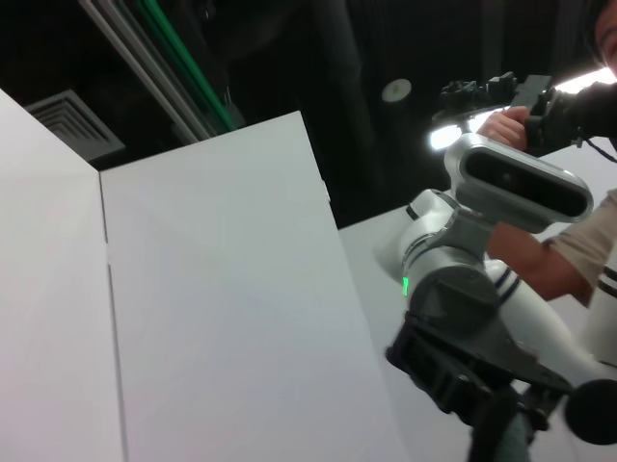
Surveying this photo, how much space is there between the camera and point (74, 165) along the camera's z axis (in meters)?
1.02

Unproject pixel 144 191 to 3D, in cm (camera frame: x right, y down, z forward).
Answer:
(-28.7, -7.8, 106.6)

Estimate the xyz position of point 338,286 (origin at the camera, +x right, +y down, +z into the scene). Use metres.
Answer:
(0.057, 0.083, 0.927)

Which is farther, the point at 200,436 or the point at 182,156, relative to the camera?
the point at 182,156

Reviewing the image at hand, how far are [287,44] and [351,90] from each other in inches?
22.88

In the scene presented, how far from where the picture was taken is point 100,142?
3038 millimetres

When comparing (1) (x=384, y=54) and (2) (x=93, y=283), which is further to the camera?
(1) (x=384, y=54)

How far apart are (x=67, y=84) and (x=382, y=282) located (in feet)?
6.13

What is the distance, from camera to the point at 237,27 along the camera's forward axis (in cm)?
280.0

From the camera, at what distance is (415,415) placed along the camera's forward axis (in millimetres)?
1380

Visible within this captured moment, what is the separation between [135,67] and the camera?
2.48 meters

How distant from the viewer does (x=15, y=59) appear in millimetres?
2496

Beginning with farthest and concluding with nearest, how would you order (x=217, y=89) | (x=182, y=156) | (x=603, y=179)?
1. (x=217, y=89)
2. (x=603, y=179)
3. (x=182, y=156)

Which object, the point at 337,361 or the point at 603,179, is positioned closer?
the point at 337,361

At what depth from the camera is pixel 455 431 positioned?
52.70 inches

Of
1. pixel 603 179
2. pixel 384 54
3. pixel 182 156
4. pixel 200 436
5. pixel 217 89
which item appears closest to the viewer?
pixel 200 436

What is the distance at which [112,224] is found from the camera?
1.04 meters

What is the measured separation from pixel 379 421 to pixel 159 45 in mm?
2138

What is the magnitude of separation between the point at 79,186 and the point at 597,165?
48.22 inches

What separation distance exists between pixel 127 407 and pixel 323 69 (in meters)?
2.74

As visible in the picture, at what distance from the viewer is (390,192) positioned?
4878 mm

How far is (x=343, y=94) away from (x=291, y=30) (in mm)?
636

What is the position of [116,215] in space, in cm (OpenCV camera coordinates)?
(-33.1, -3.4, 104.9)
